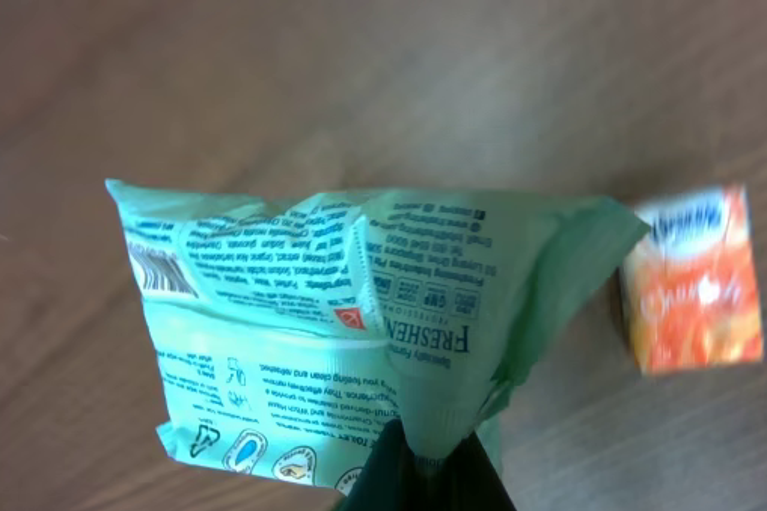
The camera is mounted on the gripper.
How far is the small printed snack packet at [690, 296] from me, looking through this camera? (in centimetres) The camera is 20.5 cm from the small printed snack packet at [690, 296].
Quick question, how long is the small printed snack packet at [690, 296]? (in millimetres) My estimate is 74 mm.
